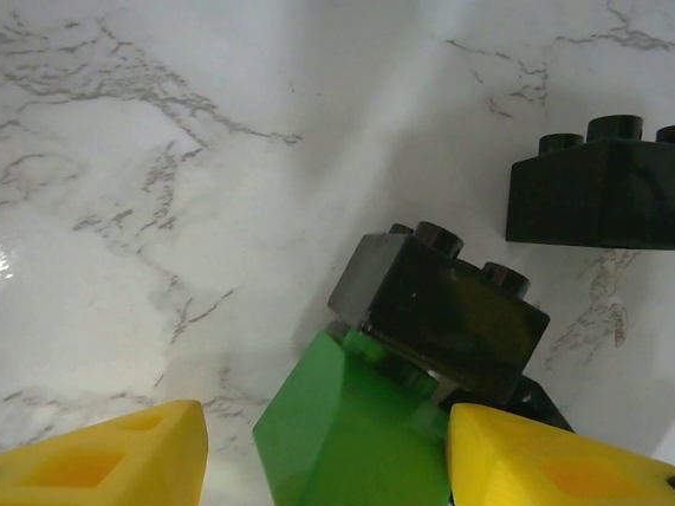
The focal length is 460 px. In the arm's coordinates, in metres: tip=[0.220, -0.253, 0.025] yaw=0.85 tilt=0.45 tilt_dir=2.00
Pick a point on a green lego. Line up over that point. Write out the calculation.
Green lego: pixel (351, 443)
Spot straight below the gripper: (326, 426)
Offset right in the picture ≈ 0.001 m
Offset up in the picture ≈ 0.003 m
Picture right, in the arm's axes = (cos(yaw), sin(yaw)) = (cos(0.85), sin(0.85)) = (0.660, 0.751)
Picture up, in the arm's axes = (-sin(yaw), cos(yaw)) = (-0.751, 0.660)
Move = offset right · picture right + offset up · picture up = 0.001 · (0.660, 0.751) + 0.003 · (-0.751, 0.660) = (-0.002, 0.003) m
Target = tip + move = (0.220, -0.253) + (-0.002, 0.003) = (0.218, -0.250) m
Distance to move = √((-0.002)² + 0.003²) = 0.004 m
Lined up to begin with (within 0.02 m)? 0.004 < 0.02, so yes
